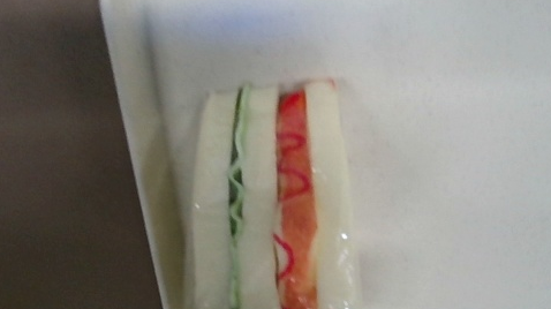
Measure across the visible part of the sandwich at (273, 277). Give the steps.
Actual span: about 5.0 cm
Edge pixels: (193, 279), (359, 276)
Apparent span = sqrt((359 - 193)^2 + (279 - 276)^2) = 166 px
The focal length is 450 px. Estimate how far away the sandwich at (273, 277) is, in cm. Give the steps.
Depth = focal length * actual span / apparent span = 450 * 5.0 / 166 = 13.6 cm
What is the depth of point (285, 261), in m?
0.133
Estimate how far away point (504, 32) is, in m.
0.158
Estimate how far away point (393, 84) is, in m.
0.165
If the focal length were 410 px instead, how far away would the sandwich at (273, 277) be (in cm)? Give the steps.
Depth = focal length * actual span / apparent span = 410 * 5.0 / 166 = 12.3 cm
